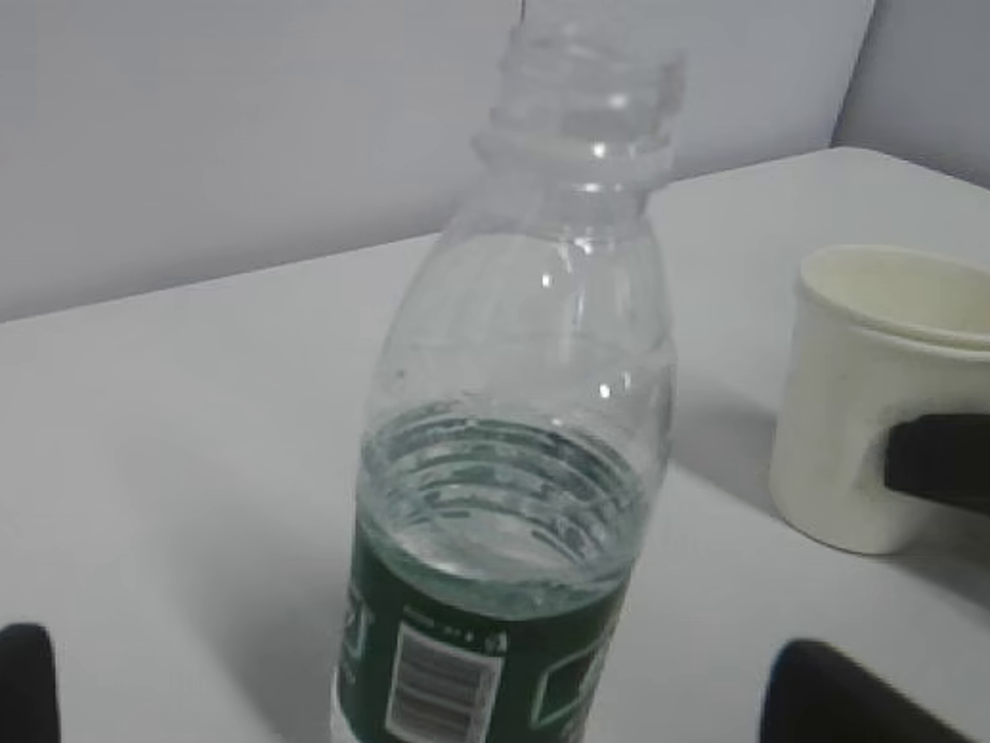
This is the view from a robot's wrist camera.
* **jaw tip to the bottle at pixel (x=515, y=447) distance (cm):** 6
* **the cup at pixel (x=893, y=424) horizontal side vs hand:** right
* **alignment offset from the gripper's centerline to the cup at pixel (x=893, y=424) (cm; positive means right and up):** 15, -3
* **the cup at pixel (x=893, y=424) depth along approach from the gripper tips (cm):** 18
